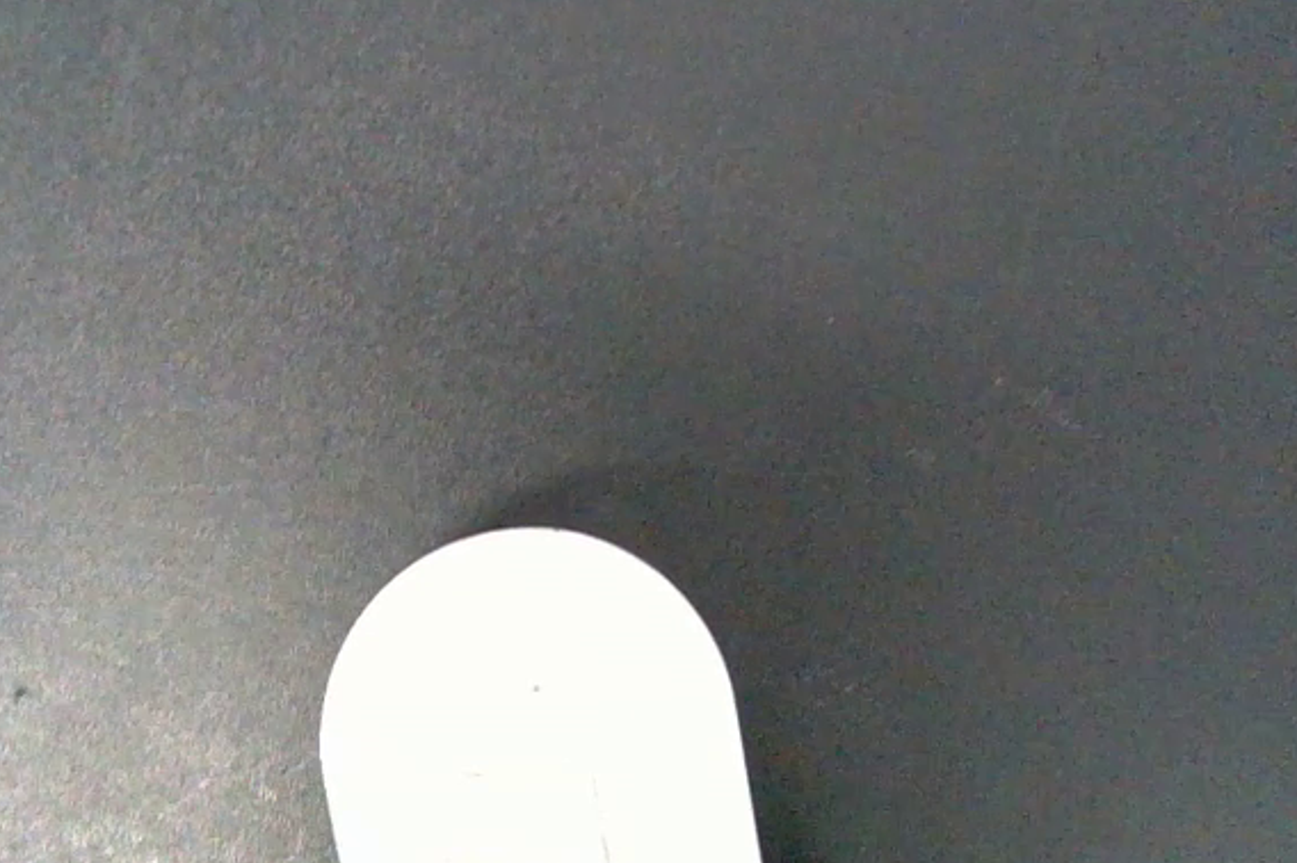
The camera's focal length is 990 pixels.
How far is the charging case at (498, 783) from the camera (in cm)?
9.3
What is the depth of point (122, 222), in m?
0.106
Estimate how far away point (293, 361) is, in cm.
10.7
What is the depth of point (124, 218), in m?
0.106
